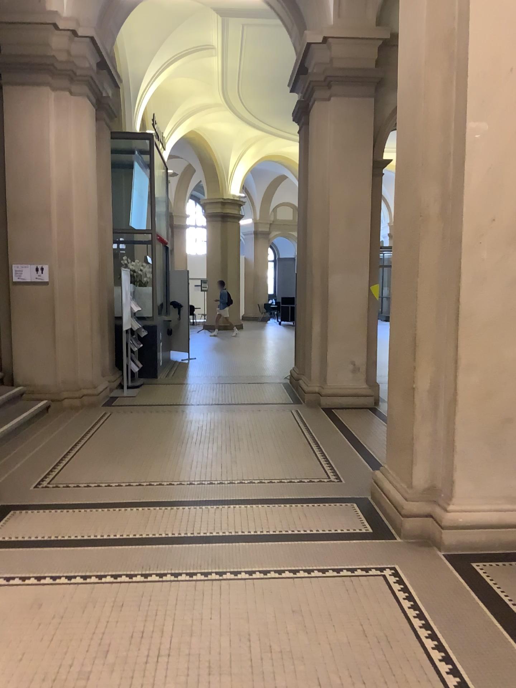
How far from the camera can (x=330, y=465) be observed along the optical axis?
486 cm

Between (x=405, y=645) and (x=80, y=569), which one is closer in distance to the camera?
(x=405, y=645)

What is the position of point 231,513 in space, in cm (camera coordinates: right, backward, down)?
(-18, -390, 121)

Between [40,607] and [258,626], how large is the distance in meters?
1.06

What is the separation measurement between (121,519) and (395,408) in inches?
79.4

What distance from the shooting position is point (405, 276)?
3.64 meters

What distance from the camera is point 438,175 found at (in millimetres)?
3434

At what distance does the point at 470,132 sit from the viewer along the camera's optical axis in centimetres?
330

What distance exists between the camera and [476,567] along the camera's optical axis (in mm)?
3201

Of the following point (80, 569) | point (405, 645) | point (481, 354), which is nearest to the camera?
point (405, 645)

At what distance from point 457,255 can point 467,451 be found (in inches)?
46.6

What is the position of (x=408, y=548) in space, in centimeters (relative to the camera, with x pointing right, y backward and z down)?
(90, -341, 126)

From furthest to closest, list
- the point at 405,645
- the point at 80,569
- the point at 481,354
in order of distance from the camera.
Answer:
the point at 481,354
the point at 80,569
the point at 405,645

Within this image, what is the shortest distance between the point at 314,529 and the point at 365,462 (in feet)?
4.32

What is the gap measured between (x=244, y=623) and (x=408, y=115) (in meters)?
3.11

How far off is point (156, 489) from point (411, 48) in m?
3.54

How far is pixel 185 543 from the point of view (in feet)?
11.3

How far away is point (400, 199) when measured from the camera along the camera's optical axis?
147 inches

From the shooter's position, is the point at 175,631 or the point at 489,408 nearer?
the point at 175,631

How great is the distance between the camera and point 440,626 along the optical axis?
261 centimetres

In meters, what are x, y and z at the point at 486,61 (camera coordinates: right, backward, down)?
(1.30, -3.25, -1.56)

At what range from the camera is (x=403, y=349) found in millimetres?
3797
